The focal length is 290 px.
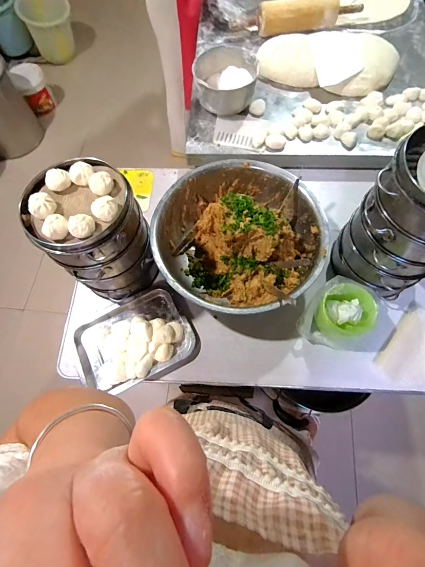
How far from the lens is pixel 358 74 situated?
80.5cm

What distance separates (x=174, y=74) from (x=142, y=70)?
0.945m

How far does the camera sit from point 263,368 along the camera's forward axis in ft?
2.041

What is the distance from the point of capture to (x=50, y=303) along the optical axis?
181.7 cm

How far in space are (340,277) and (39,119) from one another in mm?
2377

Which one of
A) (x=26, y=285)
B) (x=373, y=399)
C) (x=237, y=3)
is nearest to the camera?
(x=237, y=3)

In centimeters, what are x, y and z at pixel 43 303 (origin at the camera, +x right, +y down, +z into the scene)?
(-104.6, 12.2, 180.2)

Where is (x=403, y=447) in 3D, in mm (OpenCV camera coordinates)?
(794, 679, 1210)

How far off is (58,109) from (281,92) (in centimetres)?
191.6

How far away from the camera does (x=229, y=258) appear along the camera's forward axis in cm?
68.4

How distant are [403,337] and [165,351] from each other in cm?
51.4

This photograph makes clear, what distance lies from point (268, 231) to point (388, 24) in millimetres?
927

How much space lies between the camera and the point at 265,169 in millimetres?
694

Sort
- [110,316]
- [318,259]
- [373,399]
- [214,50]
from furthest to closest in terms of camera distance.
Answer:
1. [373,399]
2. [214,50]
3. [110,316]
4. [318,259]

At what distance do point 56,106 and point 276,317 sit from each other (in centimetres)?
231.3

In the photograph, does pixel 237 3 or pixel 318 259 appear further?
pixel 237 3

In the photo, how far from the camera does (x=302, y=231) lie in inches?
27.57

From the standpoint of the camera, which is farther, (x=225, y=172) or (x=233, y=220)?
(x=225, y=172)

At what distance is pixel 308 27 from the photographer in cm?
91.7

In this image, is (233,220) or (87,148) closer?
(233,220)

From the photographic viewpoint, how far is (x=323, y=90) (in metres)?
0.845

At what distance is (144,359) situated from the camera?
621mm

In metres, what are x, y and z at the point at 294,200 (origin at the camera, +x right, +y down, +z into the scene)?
(0.197, -0.200, 0.699)
